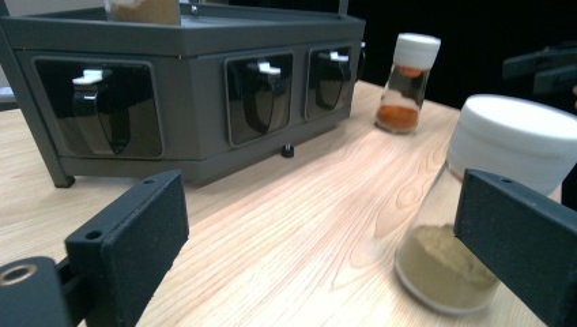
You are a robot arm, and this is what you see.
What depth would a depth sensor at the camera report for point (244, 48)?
0.275 meters

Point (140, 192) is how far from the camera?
0.080 meters

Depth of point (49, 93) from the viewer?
0.240 meters

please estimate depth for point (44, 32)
0.223 meters

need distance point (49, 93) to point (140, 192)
0.233 meters

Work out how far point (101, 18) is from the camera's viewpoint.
0.350 meters

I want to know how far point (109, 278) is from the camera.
0.060 meters

